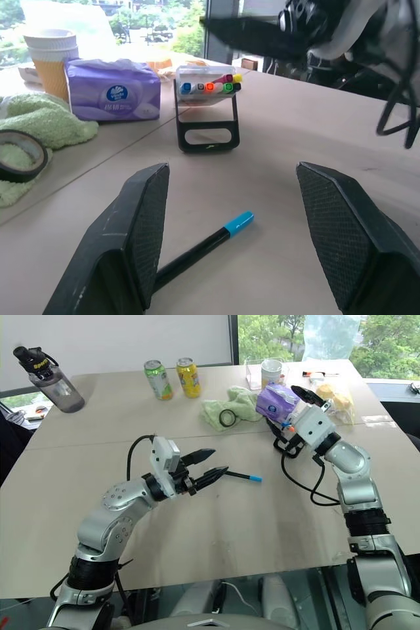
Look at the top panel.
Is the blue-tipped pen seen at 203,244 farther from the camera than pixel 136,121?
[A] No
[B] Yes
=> A
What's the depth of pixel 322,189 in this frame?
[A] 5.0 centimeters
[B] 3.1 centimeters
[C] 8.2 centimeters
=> C
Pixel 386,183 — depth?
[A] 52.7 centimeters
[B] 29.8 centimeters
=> B
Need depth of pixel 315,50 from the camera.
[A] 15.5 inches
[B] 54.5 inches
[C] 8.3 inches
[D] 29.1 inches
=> C
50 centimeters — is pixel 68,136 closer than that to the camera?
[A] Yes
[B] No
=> A
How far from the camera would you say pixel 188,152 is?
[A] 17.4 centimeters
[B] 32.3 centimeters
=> B
